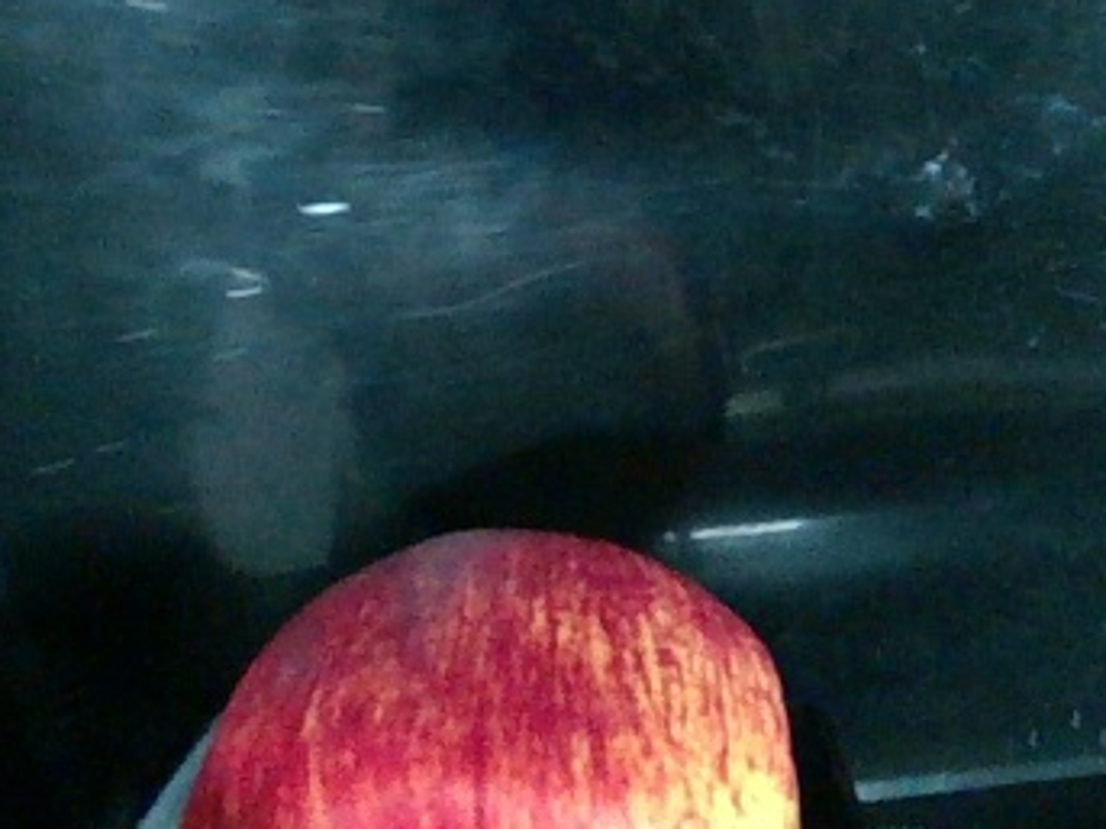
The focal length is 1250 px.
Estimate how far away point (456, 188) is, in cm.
16.6
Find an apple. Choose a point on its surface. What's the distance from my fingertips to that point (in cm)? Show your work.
Where the fingertips would meet: pixel (518, 764), depth ≈ 16.4 cm
Apple: pixel (498, 811), depth ≈ 11.8 cm
Ahead = object depth − fingertip depth = 11.8 − 16.4 = -4.6 cm
Right of the fingertips ≈ 0.1 cm
Down from the fingertips ≈ -1.3 cm
Distance = √(ahead² + right² + down²) = √((-4.6)² + 0.1² + (-1.3)²) = 4.8 cm
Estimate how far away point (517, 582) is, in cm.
14.4
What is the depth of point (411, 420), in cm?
17.9
